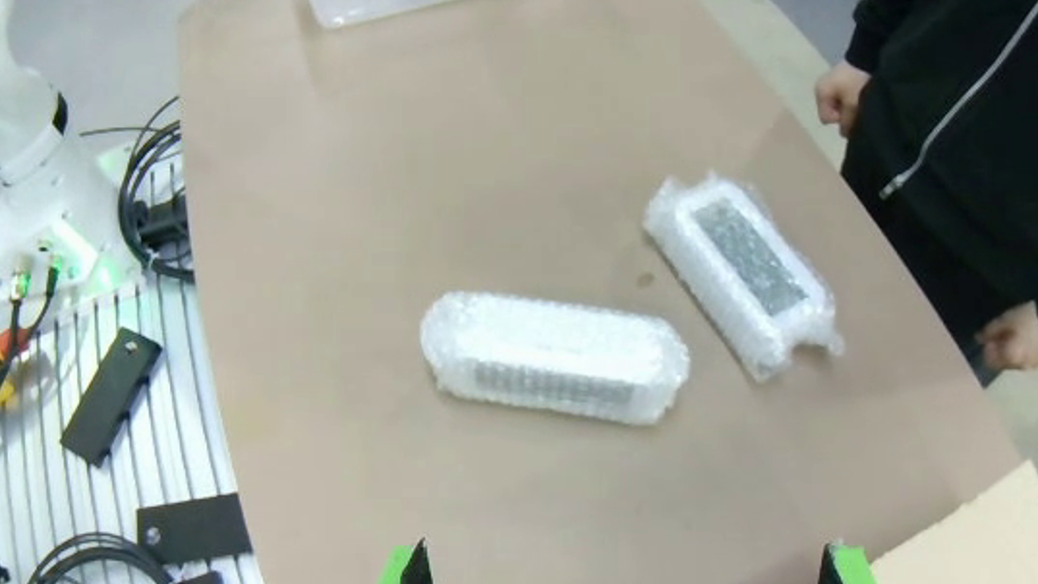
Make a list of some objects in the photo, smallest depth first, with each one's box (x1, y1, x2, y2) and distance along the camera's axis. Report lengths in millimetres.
1. bubble wrapped package: [421, 292, 690, 425]; 451 mm
2. bubble wrapped package: [644, 176, 841, 381]; 518 mm
3. black flat plate: [137, 493, 251, 565]; 576 mm
4. black flat plate: [62, 329, 162, 466]; 626 mm

